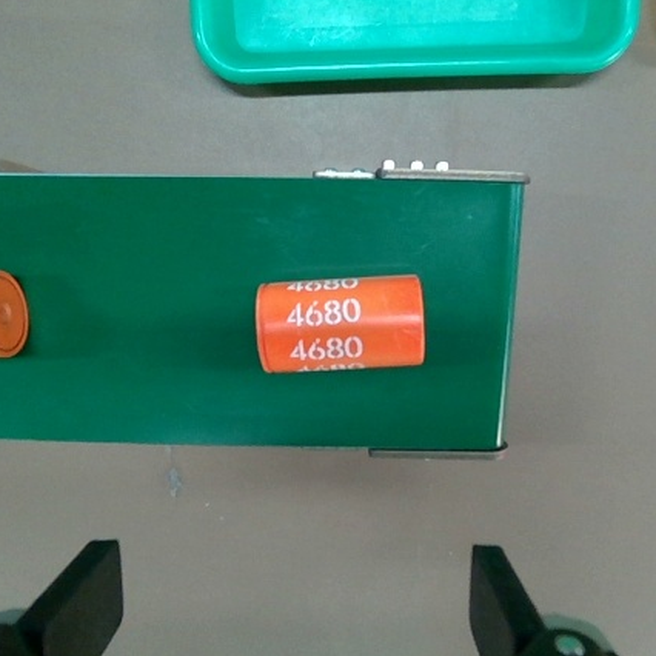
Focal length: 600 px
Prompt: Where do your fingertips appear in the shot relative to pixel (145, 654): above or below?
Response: In the shot, the fingertips are above pixel (145, 654).

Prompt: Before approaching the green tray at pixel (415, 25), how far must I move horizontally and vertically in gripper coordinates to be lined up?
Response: It's 5.7 centimetres right and 22.6 centimetres up in the gripper's frame.

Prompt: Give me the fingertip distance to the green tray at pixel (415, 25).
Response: 31.9 centimetres away.

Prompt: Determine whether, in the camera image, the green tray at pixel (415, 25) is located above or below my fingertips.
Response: In the camera image, the green tray at pixel (415, 25) is above the fingertips.

